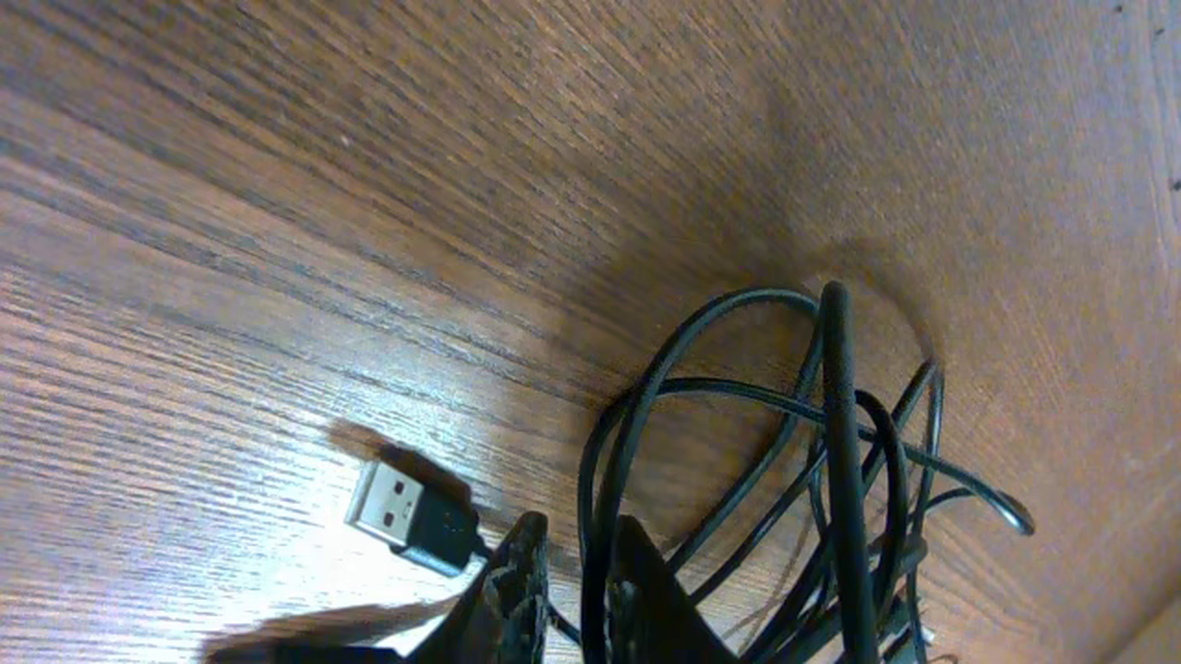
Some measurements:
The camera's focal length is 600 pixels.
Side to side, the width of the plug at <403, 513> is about 0.015 meters.
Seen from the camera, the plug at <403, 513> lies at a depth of 0.116 meters.
